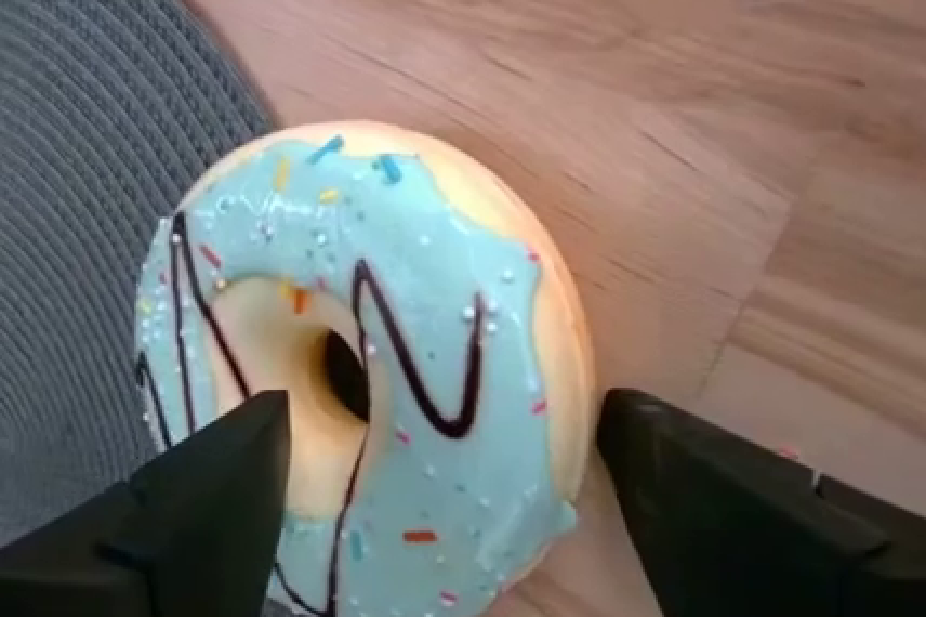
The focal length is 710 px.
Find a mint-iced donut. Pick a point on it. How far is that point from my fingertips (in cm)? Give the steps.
Where the fingertips would meet: at (461, 417), depth ≈ 10.9 cm
Mint-iced donut: at (349, 237), depth ≈ 9.7 cm
Forward = object depth - fingertip depth = 9.7 - 10.9 = -1.2 cm
Right of the fingertips ≈ -1.7 cm
Down from the fingertips ≈ -2.7 cm
Distance = sqrt(forward^2 + right^2 + down^2) = sqrt((-1.2)^2 + (-1.7)^2 + (-2.7)^2) = 3.4 cm
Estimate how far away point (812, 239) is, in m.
0.093
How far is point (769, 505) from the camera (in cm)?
6.9
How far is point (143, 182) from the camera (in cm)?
15.7
